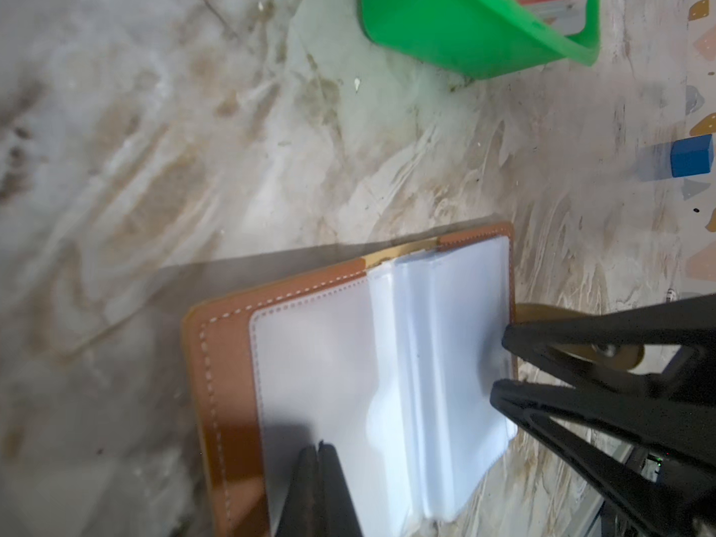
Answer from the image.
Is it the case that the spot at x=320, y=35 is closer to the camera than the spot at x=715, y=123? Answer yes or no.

yes

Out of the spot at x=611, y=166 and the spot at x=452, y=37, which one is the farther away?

The spot at x=611, y=166 is the farther one.

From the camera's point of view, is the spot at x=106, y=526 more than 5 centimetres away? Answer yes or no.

yes

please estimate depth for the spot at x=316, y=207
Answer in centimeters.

Maybe 10.5 centimetres.

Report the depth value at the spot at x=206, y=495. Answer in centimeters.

Depth: 8.3 centimetres.

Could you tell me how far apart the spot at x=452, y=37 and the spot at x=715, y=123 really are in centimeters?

Approximately 64.3 centimetres.

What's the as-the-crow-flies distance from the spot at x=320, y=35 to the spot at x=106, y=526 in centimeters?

It's about 13.3 centimetres.

